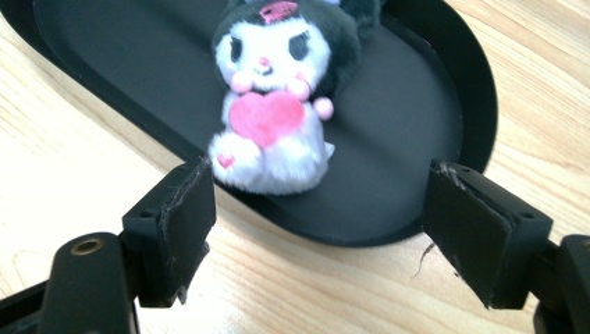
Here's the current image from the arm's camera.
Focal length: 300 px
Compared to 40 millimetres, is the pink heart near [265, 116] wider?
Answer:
no
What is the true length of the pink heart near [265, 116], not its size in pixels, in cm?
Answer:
3.1 centimetres
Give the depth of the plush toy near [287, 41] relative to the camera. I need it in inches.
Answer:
5.3 inches
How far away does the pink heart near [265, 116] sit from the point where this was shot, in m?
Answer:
0.126 metres
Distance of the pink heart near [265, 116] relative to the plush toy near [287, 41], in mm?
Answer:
36 millimetres
